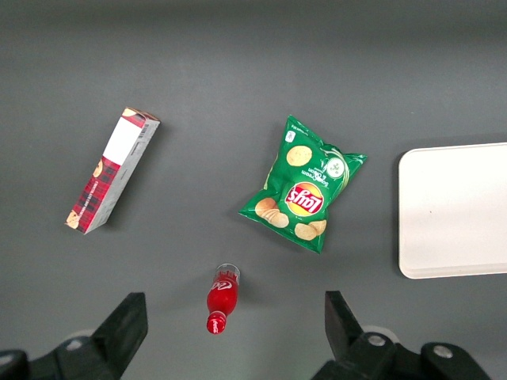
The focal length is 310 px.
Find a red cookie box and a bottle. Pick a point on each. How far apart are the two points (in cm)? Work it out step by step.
Red cookie box: pixel (111, 170), depth ≈ 51.0 cm
Bottle: pixel (220, 298), depth ≈ 47.4 cm
Difference in the image plane ≈ 27.4 cm
Depth difference = 51.0 - 47.4 = 3.6 cm
Distance = √(difference in the image plane² + depth difference²) = √(27.4² + 3.6²) = 27.6 cm
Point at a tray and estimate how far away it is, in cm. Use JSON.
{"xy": [456, 210], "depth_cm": 59.2}
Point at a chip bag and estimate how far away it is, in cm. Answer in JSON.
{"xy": [303, 183], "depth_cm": 50.9}
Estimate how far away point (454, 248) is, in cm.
60.1
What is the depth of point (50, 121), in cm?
57.9
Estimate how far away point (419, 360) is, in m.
0.098
